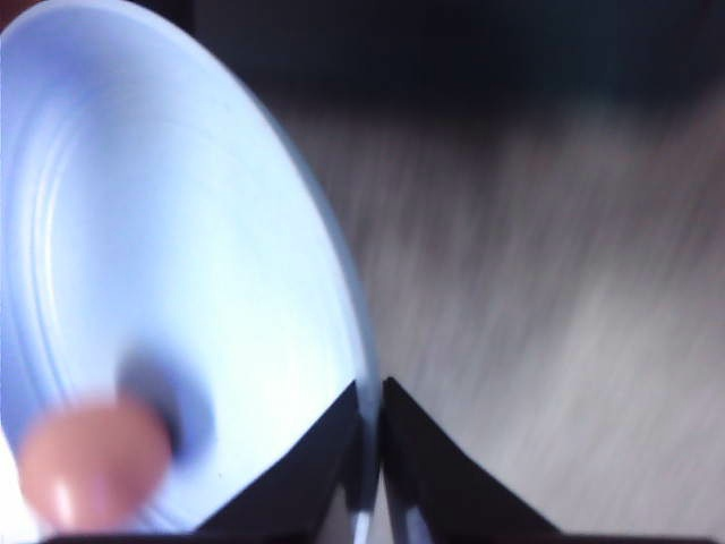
camera-to-point at (386, 185) distance: 179 mm
distance between the point at (73, 167) and the point at (36, 76): 29 mm
the point at (389, 18) vs the point at (358, 340) nearer camera: the point at (358, 340)
the point at (202, 444) z-depth: 162 mm
the point at (358, 340) → the point at (389, 18) length: 113 mm
the point at (36, 76) vs the point at (127, 355) nearer camera: the point at (36, 76)
depth of the point at (73, 167): 169 mm
